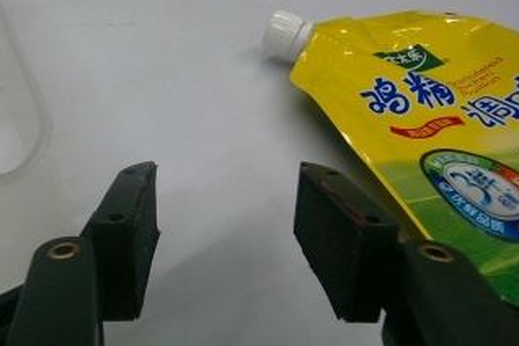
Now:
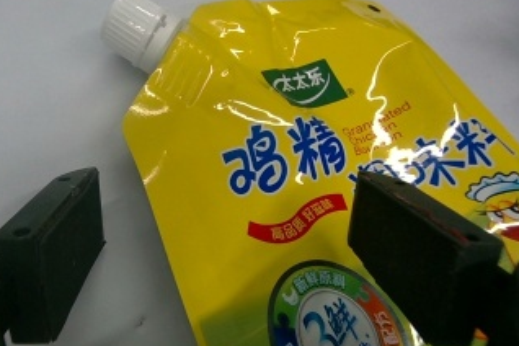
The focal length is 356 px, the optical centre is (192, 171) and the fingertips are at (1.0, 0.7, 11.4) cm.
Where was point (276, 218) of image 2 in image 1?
[409, 126]
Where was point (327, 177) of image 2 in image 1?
[442, 107]
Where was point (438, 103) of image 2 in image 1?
out of view
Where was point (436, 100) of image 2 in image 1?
out of view
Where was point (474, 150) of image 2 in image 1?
out of view
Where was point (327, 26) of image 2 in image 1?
[413, 27]
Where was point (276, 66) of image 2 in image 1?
[382, 50]
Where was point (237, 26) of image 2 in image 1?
[348, 31]
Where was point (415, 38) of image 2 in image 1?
[492, 20]
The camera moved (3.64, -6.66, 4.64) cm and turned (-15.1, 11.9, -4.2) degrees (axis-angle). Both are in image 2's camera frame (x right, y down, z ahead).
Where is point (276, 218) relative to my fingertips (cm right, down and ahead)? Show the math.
Match in image 1: (409, 126)
Lens distortion: small
Without the rotation = (409, 126) rotated by (15.1, -11.9, 4.2) degrees = (333, 48)
Parallax in y = 48 - 218 = -170 px
Pixels from centre = 48 - 171 = -123 px
Depth = (focal length * move down - pixels from centre * move ahead) / parallax = (356 * (-6.66) - (-123) * 4.64) / (-170) = (-2370.96 - (-570.72)) / (-170) = -1800.24 / (-170) = 10.6 cm
Right of the camera = (x - centre x) * depth / focal length = (276 - 192) * 10.6 / 356 = 2.5 cm
Down from the camera = (y - centre y) * depth / focal length = (218 - 171) * 10.6 / 356 = 1.4 cm
Offset = (right, down, depth) - fingertips = (2.5, 1.4, 10.6) - (1.0, 0.7, 11.4) = (1.5, 0.7, -0.8) cm
Would the fingertips close on that exact spot? yes
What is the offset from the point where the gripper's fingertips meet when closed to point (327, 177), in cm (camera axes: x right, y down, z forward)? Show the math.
Match in image 1: (442, 107)
Lens distortion: small
Without the rotation = (442, 107) rotated by (15.1, -11.9, 4.2) degrees = (365, 33)
Parallax in y = 33 - 177 = -144 px
Pixels from centre = 33 - 171 = -138 px
Depth = (focal length * move down - pixels from centre * move ahead) / parallax = (356 * (-6.66) - (-138) * 4.64) / (-144) = (-2370.96 - (-640.32)) / (-144) = -1730.64 / (-144) = 12.0 cm
Right of the camera = (x - centre x) * depth / focal length = (327 - 192) * 12.0 / 356 = 4.6 cm
Down from the camera = (y - centre y) * depth / focal length = (177 - 171) * 12.0 / 356 = 0.2 cm
Offset = (right, down, depth) - fingertips = (4.6, 0.2, 12.0) - (1.0, 0.7, 11.4) = (3.6, -0.5, 0.6) cm
Would the fingertips close on that exact spot? maybe
